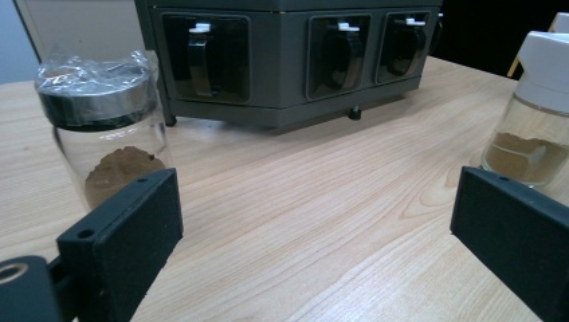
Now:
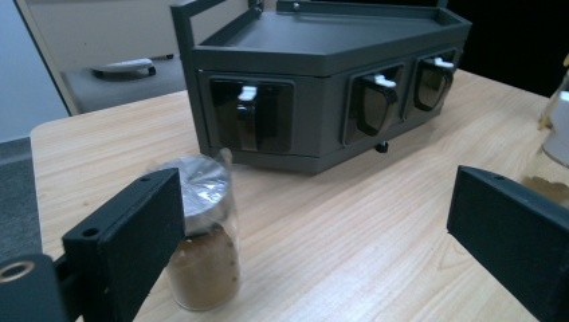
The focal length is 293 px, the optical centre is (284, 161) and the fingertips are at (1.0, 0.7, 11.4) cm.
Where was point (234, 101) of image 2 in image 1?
[187, 40]
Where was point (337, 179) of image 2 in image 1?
[302, 138]
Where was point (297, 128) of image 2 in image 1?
[254, 72]
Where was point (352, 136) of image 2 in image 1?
[316, 89]
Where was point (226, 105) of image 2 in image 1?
[178, 44]
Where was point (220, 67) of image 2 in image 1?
[174, 3]
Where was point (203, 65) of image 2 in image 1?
[156, 1]
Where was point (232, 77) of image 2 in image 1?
[185, 12]
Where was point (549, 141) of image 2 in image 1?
[521, 86]
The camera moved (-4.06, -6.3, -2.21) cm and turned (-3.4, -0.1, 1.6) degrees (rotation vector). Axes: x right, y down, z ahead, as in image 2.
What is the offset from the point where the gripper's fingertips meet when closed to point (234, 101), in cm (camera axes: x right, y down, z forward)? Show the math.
In image 1: (187, 40)
Lens distortion: small
Corrected for the turn = (187, 40) rotated by (3.4, 0.1, -1.6) degrees = (181, 22)
Disparity in y = 22 - 101 = -79 px
Pixels from centre = 22 - 161 = -139 px
Depth = (focal length * move down - pixels from centre * move ahead) / disparity = (293 * (-6.3) - (-139) * (-2.21)) / (-79) = (-1845.9 - 307.19) / (-79) = -2153.09 / (-79) = 27.3 cm
Right of the camera = (x - centre x) * depth / focal length = (234 - 284) * 27.3 / 293 = -4.7 cm
Down from the camera = (y - centre y) * depth / focal length = (101 - 161) * 27.3 / 293 = -5.6 cm
Offset = (right, down, depth) - fingertips = (-4.7, -5.6, 27.3) - (1.0, 0.7, 11.4) = (-5.7, -6.3, 15.9) cm
Between the fingers? no
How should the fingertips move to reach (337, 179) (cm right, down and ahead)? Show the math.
In image 1: (302, 138)
Lens distortion: small
Corrected for the turn = (302, 138) rotated by (3.4, 0.1, -1.6) degrees = (302, 120)
Disparity in y = 120 - 179 = -59 px
Pixels from centre = 120 - 161 = -41 px
Depth = (focal length * move down - pixels from centre * move ahead) / disparity = (293 * (-6.3) - (-41) * (-2.21)) / (-59) = (-1845.9 - 90.61) / (-59) = -1936.51 / (-59) = 32.8 cm
Right of the camera = (x - centre x) * depth / focal length = (337 - 284) * 32.8 / 293 = 5.9 cm
Down from the camera = (y - centre y) * depth / focal length = (179 - 161) * 32.8 / 293 = 2.0 cm
Offset = (right, down, depth) - fingertips = (5.9, 2.0, 32.8) - (1.0, 0.7, 11.4) = (4.9, 1.3, 21.4) cm
Between the fingers? no
